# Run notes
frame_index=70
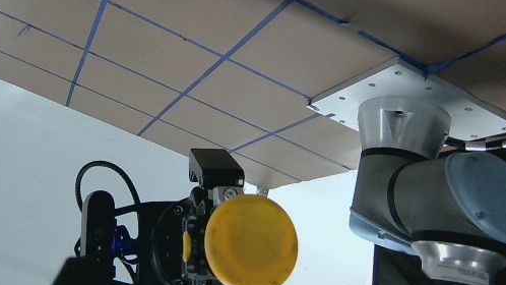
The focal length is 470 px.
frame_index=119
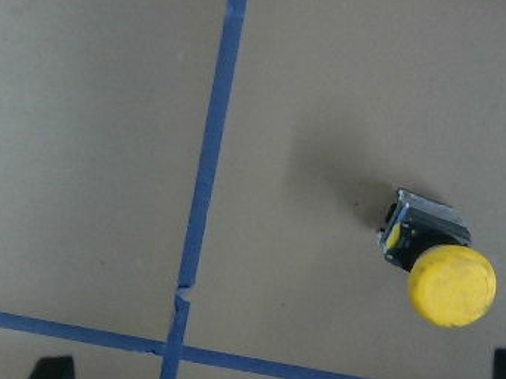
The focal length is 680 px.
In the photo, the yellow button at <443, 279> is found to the right of the gripper.
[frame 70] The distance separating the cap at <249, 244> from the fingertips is 7.1 cm.
